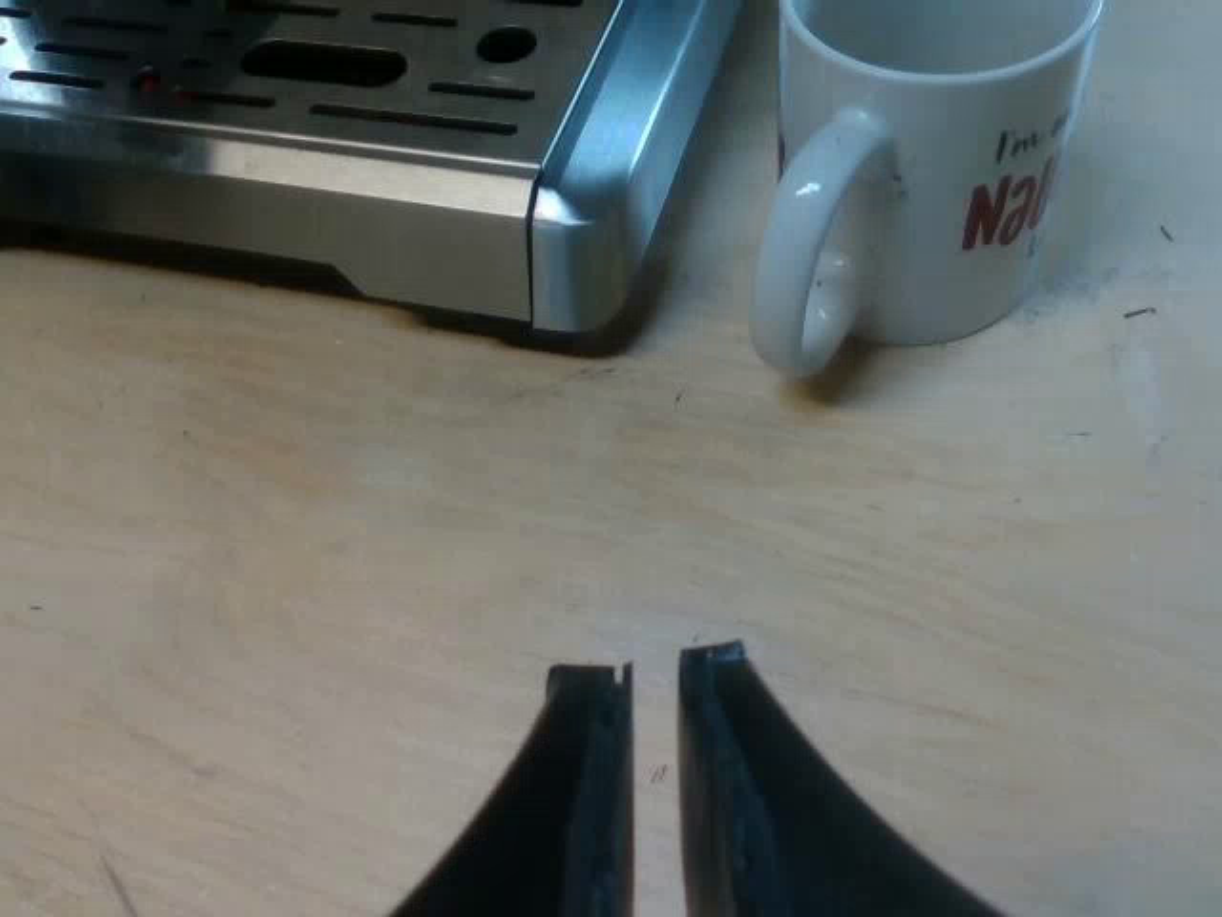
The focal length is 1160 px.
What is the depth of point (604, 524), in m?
0.323
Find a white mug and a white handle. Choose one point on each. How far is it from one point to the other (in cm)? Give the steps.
White mug: at (927, 109), depth ≈ 28.1 cm
White handle: at (804, 316), depth ≈ 29.9 cm
Offset in the image plane ≈ 5.4 cm
Depth offset = 29.9 - 28.1 = 1.8 cm
Distance = sqrt(offset in the image plane^2 + depth offset^2) = sqrt(5.4^2 + 1.8^2) = 5.7 cm
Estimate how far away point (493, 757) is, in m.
0.287
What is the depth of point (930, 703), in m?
0.286
